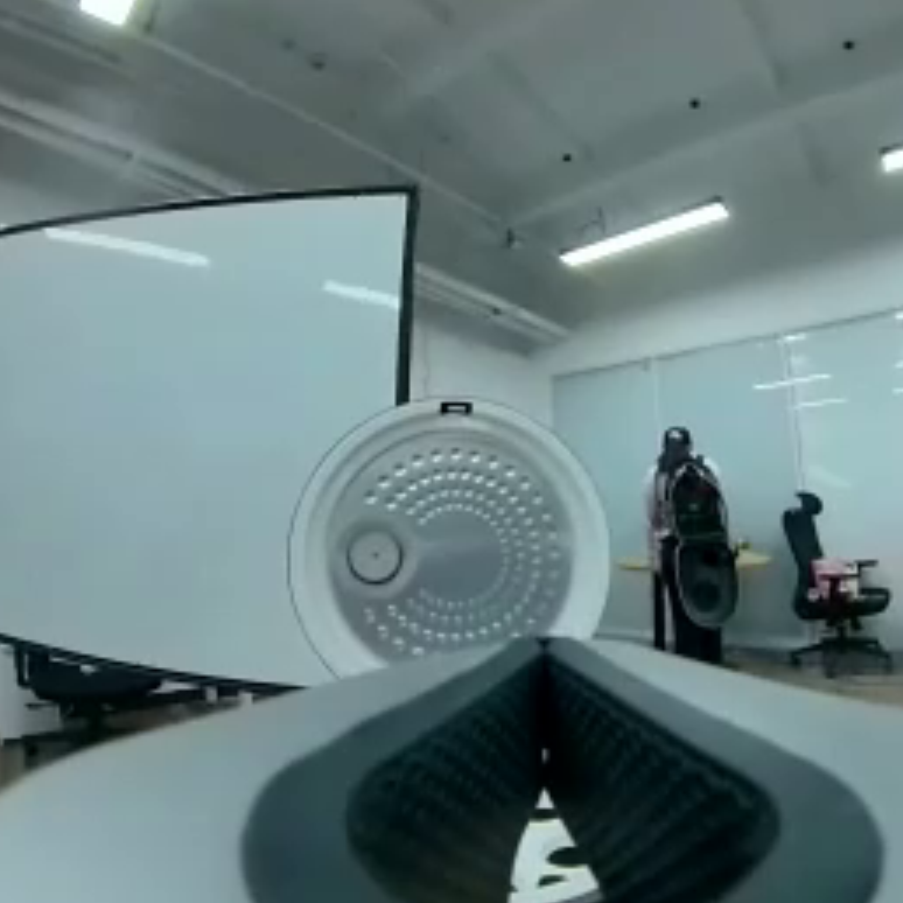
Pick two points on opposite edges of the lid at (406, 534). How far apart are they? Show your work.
Physical size ≈ 26.1 cm
Opposite edges: (288, 554), (596, 504)
Size in pixels = sqrt((596 - 288)^2 + (554 - 504)^2) = 312 px
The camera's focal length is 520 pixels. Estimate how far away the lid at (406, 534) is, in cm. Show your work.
Distance from the camera = focal length * physical size / size in pixels = 520 * 26.1 / 312 = 43.5 cm
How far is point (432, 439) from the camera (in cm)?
44.9
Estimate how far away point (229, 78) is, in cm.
203.4
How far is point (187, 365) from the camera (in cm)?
83.9
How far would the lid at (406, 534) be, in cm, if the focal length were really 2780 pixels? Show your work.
Distance from the camera = focal length * physical size / size in pixels = 2780 * 26.1 / 312 = 232.6 cm
